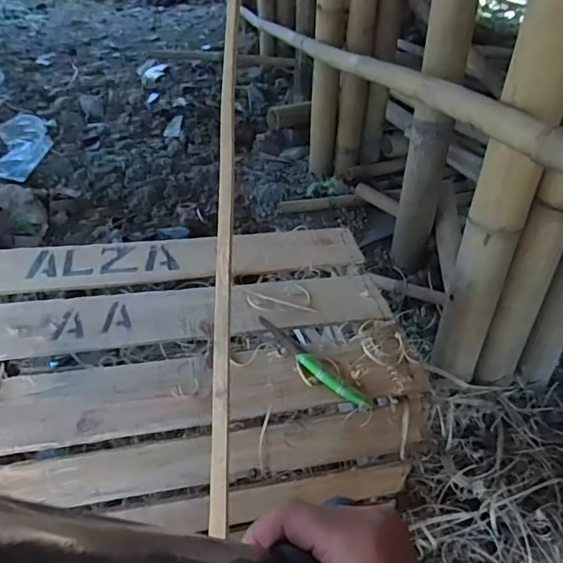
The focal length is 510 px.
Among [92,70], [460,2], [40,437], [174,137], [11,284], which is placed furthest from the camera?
[92,70]

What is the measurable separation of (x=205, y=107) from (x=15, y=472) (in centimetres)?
172.3

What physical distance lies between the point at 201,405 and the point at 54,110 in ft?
5.780

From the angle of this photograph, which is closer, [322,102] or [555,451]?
[555,451]

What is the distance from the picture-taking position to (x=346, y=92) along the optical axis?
1526 millimetres

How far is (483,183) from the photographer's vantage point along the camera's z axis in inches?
29.73

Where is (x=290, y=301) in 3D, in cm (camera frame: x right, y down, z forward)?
(1.2, 2.7, 67.7)

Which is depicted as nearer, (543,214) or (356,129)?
(543,214)

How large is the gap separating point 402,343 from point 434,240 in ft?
2.548

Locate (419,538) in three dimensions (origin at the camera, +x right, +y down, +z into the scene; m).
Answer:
(0.194, 0.360, 0.713)

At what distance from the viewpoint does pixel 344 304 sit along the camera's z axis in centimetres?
68.7

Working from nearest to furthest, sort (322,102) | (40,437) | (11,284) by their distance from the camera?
(40,437) → (11,284) → (322,102)

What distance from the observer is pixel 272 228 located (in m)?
1.473

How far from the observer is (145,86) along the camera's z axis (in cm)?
223.8

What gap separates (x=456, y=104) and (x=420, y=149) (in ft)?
1.550

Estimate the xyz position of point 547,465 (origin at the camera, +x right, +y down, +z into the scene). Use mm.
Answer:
(432, 298, 825)

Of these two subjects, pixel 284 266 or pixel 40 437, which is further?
pixel 284 266

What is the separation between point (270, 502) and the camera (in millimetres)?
649

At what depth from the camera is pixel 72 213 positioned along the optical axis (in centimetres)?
146.3

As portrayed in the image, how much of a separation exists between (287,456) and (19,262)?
0.454 m

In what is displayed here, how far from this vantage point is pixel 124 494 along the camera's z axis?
567mm

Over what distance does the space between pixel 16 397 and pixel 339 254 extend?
472mm

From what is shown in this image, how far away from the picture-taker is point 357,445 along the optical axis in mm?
593
